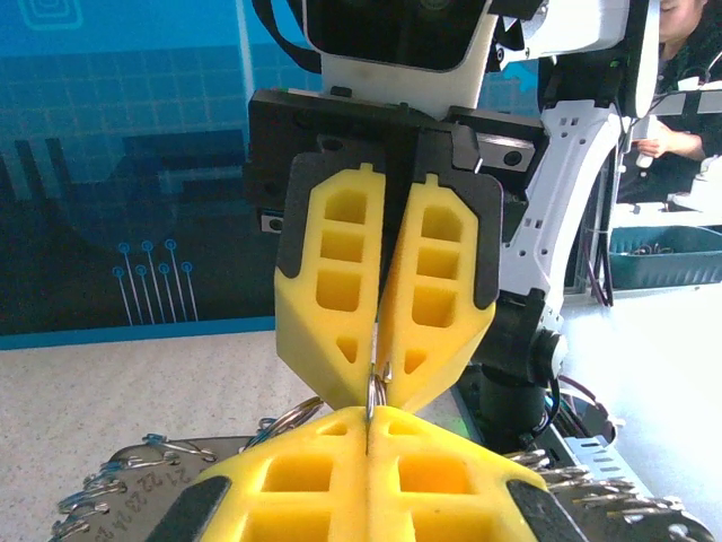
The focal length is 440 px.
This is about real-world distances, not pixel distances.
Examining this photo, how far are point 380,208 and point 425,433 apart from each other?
6.1 cm

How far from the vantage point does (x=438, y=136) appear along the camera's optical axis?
132 mm

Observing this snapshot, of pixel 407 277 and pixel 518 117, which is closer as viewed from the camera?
pixel 407 277

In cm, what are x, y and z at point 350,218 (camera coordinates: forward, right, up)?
(12.5, -0.3, 1.5)

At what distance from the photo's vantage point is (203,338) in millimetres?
663

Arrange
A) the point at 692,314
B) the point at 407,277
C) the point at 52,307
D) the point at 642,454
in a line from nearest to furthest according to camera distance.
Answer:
the point at 407,277
the point at 642,454
the point at 692,314
the point at 52,307

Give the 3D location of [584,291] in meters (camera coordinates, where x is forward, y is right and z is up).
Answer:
(0.721, 0.370, -0.035)

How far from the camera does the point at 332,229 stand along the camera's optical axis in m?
0.113

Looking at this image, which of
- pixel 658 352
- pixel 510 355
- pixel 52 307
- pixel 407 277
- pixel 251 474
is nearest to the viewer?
pixel 251 474

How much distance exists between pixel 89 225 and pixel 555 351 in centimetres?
67.1

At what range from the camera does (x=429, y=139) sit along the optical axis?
13.0 centimetres

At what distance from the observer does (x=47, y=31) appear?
0.575 meters

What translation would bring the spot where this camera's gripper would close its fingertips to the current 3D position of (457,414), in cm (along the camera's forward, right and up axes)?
(38.1, 10.3, -12.2)

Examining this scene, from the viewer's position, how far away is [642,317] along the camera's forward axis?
647mm

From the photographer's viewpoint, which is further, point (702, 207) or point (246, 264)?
point (702, 207)

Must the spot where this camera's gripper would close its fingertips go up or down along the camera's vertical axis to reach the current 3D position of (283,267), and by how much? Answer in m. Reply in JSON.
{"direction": "up", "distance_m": 0.035}

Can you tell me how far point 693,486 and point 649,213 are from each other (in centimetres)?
95.0

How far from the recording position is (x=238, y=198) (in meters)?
0.670

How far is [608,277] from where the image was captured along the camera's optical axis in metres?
0.685

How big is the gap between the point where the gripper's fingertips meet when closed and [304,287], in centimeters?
3.6

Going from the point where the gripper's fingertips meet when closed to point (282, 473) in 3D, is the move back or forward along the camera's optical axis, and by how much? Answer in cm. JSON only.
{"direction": "back", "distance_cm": 2.2}

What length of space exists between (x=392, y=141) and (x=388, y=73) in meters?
0.024

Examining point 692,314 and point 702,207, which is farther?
point 702,207

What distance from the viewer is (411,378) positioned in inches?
3.99

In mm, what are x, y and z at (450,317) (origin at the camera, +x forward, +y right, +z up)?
(112, 23, -12)

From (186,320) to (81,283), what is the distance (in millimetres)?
173

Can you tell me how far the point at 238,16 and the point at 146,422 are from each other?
20.64 inches
